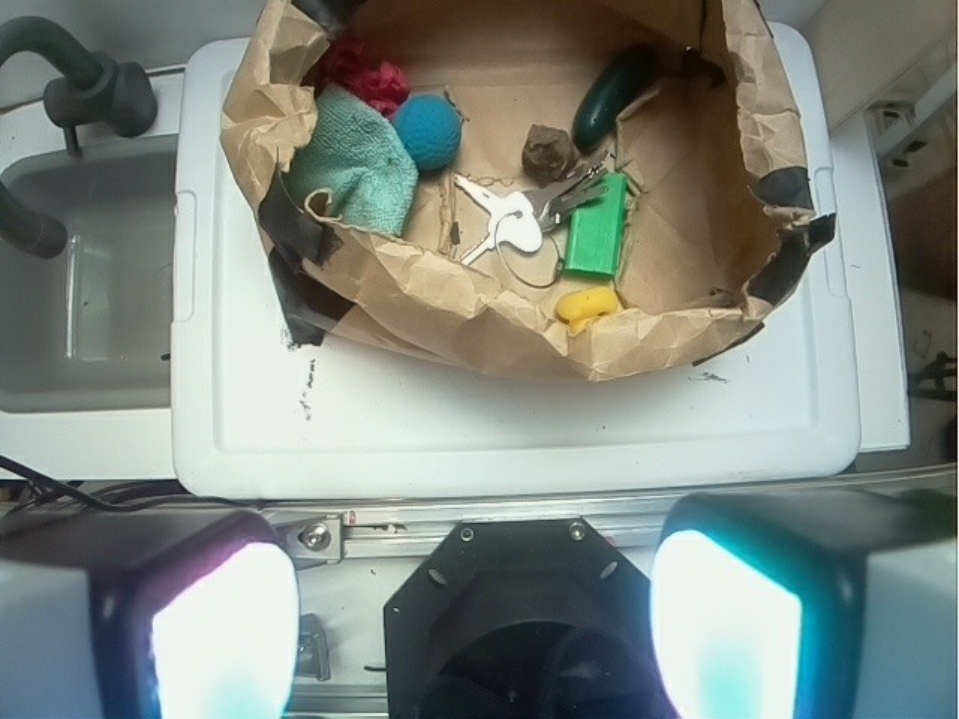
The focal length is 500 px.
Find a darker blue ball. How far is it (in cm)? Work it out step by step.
Location: (429, 131)
Opposite edges: (409, 97), (452, 162)
Span in the image = sqrt((452 - 409)^2 + (162 - 97)^2) = 78 px
True span: about 4.2 cm
Depth = focal length * true span / span in the image = 500 * 4.2 / 78 = 26.9 cm
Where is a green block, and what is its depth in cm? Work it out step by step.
Location: (597, 226)
Opposite edges: (589, 276), (602, 175)
Span in the image = sqrt((602 - 589)^2 + (276 - 175)^2) = 102 px
True span: about 6.1 cm
Depth = focal length * true span / span in the image = 500 * 6.1 / 102 = 29.9 cm
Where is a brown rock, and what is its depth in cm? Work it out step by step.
Location: (549, 150)
Opposite edges: (539, 186), (558, 129)
Span in the image = sqrt((558 - 539)^2 + (186 - 129)^2) = 60 px
True span: about 3.4 cm
Depth = focal length * true span / span in the image = 500 * 3.4 / 60 = 28.3 cm
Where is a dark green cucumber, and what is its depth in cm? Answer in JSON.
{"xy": [612, 93], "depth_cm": 28.1}
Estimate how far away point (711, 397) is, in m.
0.285
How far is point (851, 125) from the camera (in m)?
0.294
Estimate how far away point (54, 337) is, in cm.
32.4
